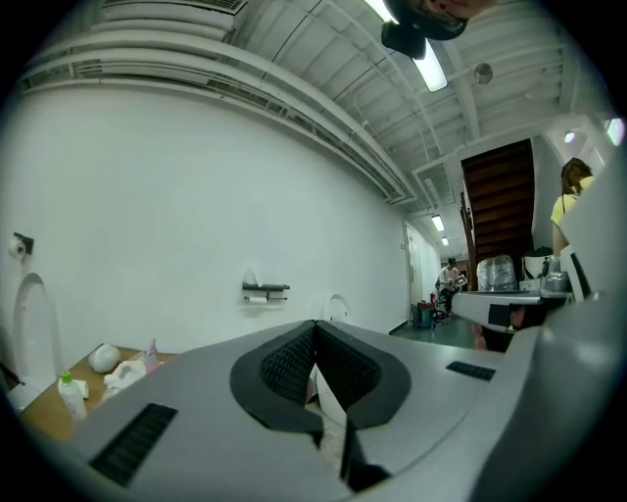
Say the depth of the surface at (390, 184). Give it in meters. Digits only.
2.38
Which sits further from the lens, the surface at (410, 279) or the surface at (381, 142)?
surface at (410, 279)
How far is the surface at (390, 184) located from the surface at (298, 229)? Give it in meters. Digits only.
2.16
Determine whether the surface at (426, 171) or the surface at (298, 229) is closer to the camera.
surface at (298, 229)
